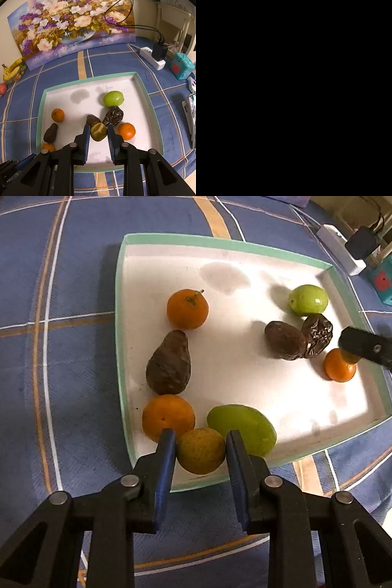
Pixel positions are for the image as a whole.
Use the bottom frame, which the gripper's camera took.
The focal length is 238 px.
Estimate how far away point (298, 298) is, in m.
0.23
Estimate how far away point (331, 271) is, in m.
0.28
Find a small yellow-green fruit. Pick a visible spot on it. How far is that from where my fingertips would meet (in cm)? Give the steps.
Where the fingertips would meet: at (197, 434), depth ≈ 13.1 cm
Small yellow-green fruit: at (200, 453), depth ≈ 10.9 cm
Forward = object depth - fingertip depth = 10.9 - 13.1 = -2.2 cm
Right of the fingertips ≈ 0.2 cm
Down from the fingertips ≈ 0.4 cm
Straight-line distance = √(forward² + right² + down²) = √((-2.2)² + 0.2² + 0.4²) = 2.2 cm
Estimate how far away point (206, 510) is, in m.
0.15
